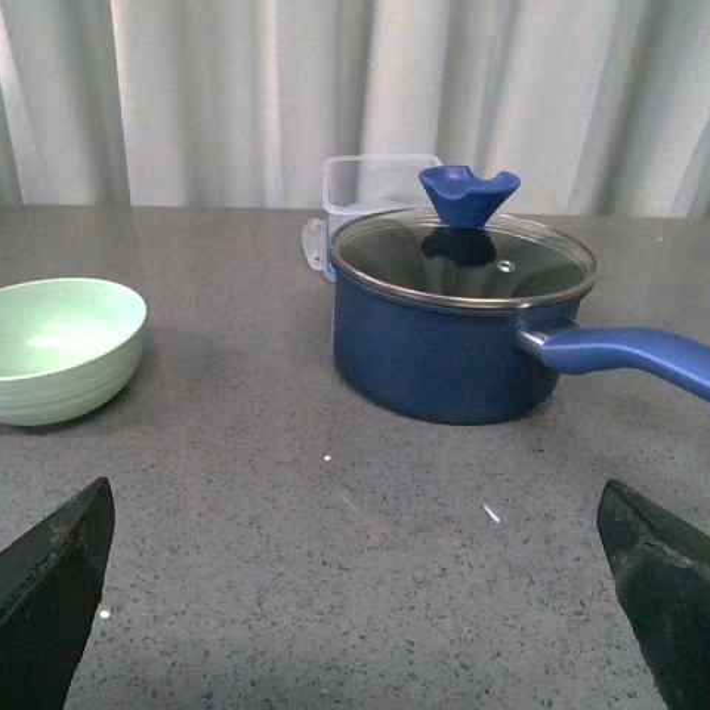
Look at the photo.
**Question:** Does the green bowl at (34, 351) appear on the right-hand side relative to the gripper? Answer yes or no.
**Answer:** No

**Question:** to reach the dark navy pot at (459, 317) do the jaws go right? Answer yes or no.
**Answer:** Yes

**Question:** Do we move right or left to line up with the long blue handle?
**Answer:** Right

**Question:** What's the approach distance from the fingertips to the long blue handle? No need to be exact.
**Answer:** 152 mm

